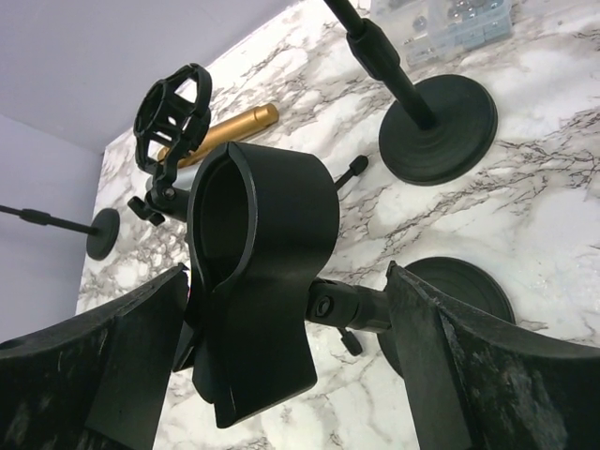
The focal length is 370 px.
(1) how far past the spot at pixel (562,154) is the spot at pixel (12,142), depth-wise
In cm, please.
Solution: 50.4 cm
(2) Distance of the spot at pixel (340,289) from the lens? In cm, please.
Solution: 17.8 cm
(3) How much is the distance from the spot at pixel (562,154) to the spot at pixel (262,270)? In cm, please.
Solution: 27.9 cm
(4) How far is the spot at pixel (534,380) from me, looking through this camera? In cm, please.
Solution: 5.6 cm
